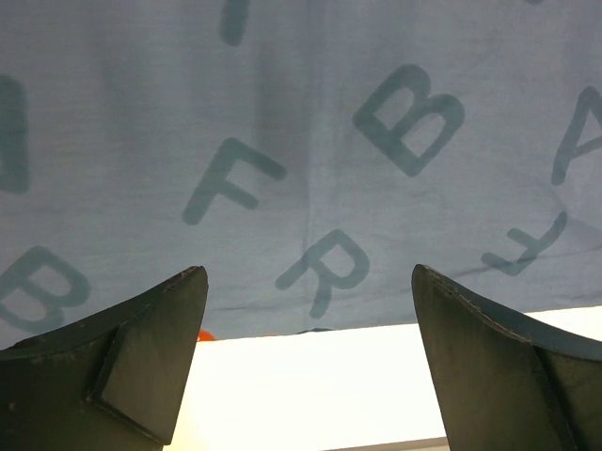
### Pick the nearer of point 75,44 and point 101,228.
Point 75,44.

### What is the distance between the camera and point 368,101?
Approximately 19.2cm.

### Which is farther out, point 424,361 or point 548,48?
Point 424,361.

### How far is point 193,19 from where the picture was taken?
Approximately 16.4cm.

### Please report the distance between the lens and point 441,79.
Approximately 19.1cm.

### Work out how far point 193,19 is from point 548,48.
Approximately 18.1cm.

